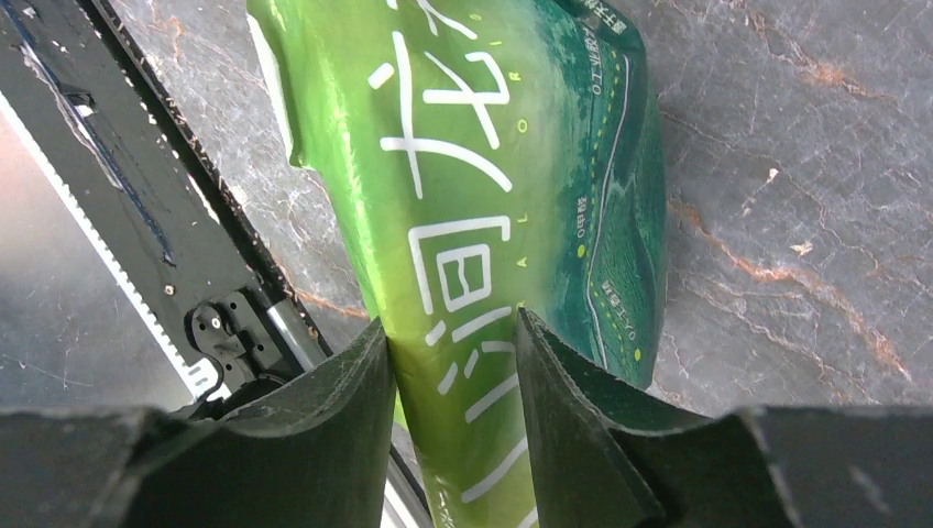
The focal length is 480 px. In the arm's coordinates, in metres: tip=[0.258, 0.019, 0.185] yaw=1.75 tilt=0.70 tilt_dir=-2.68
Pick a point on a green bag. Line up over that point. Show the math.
Green bag: at (468, 110)
Where the gripper would land: (458, 321)
Gap right in the image: about 0.005 m
Gap up in the image: about 0.062 m
Image right, in the arm's axes = (cos(yaw), sin(yaw)) = (cos(1.75), sin(1.75)) = (-0.178, 0.984)
Image up, in the arm's axes = (-sin(yaw), cos(yaw)) = (-0.984, -0.178)
Move = gap right * image right + gap up * image up = 0.005 * (-0.178, 0.984) + 0.062 * (-0.984, -0.178) = (-0.062, -0.006) m
Goal = tip + move = (0.258, 0.019) + (-0.062, -0.006) = (0.196, 0.013) m
Distance to move = sqrt((-0.062)^2 + (-0.006)^2) = 0.062 m
Already lined up (within 0.02 m)? 0.062 >= 0.02, so no
